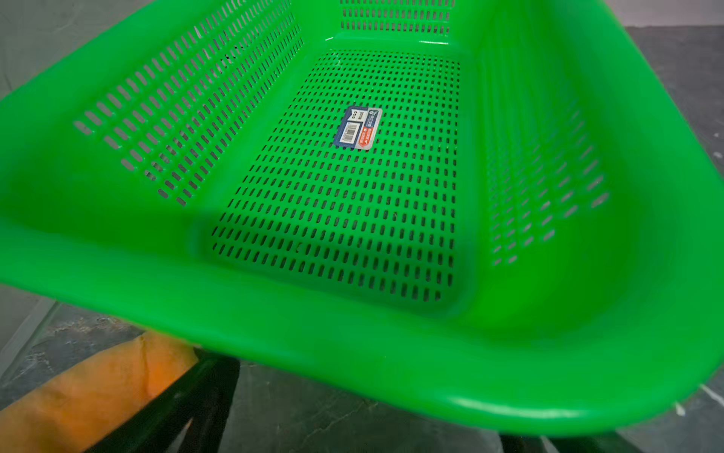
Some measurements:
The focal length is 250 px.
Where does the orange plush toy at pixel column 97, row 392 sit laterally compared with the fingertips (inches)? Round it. Left by 4 inches
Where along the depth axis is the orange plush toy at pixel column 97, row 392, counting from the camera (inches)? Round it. 4 inches
